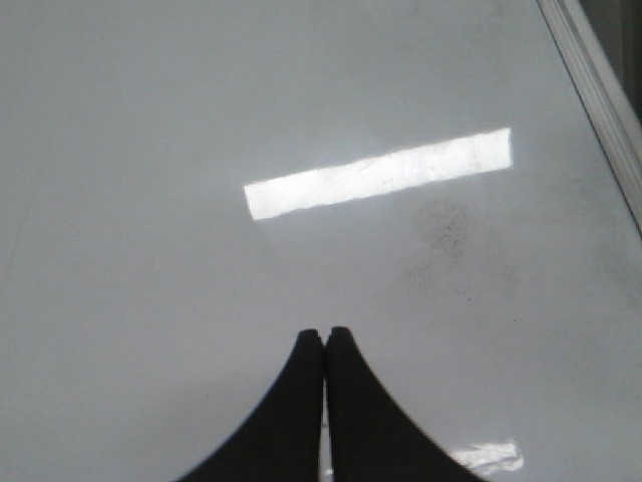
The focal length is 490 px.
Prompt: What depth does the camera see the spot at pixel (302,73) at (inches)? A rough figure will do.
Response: 11 inches.

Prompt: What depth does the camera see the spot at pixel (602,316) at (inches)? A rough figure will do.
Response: 8 inches.

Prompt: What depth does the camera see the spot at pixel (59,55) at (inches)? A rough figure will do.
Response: 11 inches.

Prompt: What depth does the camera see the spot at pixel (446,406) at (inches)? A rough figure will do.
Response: 8 inches.

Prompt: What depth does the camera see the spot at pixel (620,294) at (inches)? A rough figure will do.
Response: 8 inches.

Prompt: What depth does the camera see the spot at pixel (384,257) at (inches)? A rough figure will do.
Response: 9 inches.

